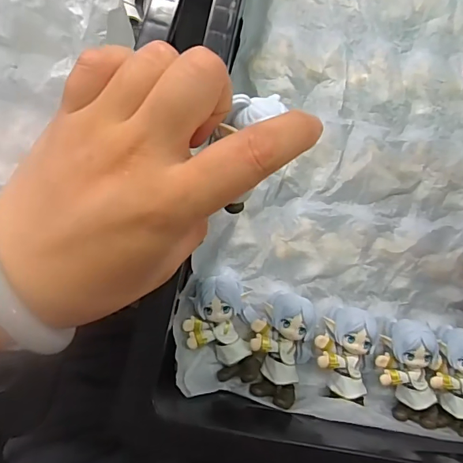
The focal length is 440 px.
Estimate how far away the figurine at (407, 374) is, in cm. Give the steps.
Edges: (404, 318), (406, 421)
True size ≈ 6.4 cm
Size in the image = sqrt((406 - 404)^2 + (421 - 318)^2) = 103 px
Distance from the camera = focal length * true size / size in the image = 440 * 6.4 / 103 = 27.3 cm
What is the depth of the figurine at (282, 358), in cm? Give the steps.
Edges: (290, 292), (263, 398)
True size ≈ 6.6 cm
Size in the image = sqrt((290 - 263)^2 + (398 - 292)^2) = 109 px
Distance from the camera = focal length * true size / size in the image = 440 * 6.6 / 109 = 26.6 cm
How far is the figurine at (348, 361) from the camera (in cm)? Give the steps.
Edges: (349, 307), (336, 398)
True size ≈ 5.7 cm
Size in the image = sqrt((349 - 336)^2 + (398 - 307)^2) = 92 px
Distance from the camera = focal length * true size / size in the image = 440 * 5.7 / 92 = 27.3 cm
